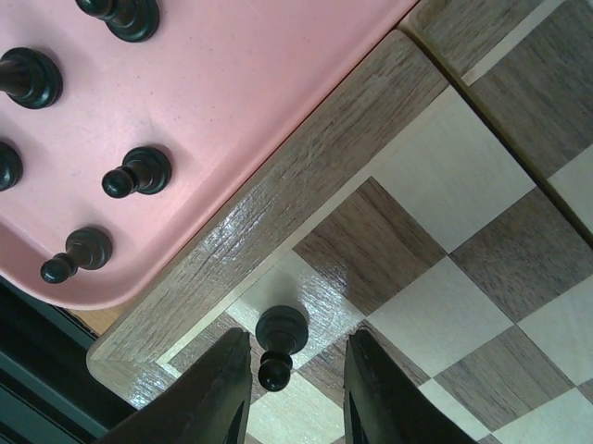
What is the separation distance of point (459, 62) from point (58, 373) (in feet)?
0.665

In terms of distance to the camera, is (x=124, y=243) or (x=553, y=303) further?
(x=124, y=243)

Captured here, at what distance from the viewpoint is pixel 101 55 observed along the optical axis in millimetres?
110

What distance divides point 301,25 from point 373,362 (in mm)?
90

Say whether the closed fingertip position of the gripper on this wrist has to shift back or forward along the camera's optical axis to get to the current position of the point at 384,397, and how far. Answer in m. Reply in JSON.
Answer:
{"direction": "back", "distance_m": 0.035}

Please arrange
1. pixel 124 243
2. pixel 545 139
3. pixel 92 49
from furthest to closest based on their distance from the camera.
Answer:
pixel 124 243, pixel 92 49, pixel 545 139

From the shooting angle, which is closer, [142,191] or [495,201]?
[495,201]

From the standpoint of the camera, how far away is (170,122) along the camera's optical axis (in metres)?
0.115

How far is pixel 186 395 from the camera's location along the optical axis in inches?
2.34

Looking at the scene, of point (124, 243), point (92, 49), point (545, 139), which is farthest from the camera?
point (124, 243)

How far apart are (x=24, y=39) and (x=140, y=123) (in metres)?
0.041

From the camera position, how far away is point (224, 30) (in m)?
0.104

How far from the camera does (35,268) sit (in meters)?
0.131

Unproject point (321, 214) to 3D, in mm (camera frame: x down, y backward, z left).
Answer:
(-2, -98, -7)

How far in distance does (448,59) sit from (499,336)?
3.09 inches

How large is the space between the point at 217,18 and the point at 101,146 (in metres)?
0.056

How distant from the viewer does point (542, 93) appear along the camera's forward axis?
0.083m

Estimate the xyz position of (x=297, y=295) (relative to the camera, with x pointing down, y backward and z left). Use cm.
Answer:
(2.2, -10.7, 0.0)

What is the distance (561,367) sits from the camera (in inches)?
4.23

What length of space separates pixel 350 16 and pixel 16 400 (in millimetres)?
214

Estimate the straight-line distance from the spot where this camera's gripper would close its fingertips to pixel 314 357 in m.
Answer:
0.021

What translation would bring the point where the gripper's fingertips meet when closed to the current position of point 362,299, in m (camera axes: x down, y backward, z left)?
(-0.011, -0.010, -0.018)

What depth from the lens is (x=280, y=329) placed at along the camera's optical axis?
0.333 feet

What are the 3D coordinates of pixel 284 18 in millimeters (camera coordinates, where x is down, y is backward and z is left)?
(-58, -102, 3)

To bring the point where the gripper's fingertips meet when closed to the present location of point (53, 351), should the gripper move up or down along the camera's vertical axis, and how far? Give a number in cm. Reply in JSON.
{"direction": "down", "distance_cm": 2.8}

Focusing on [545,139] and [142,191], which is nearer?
[545,139]

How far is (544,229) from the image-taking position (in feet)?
0.307
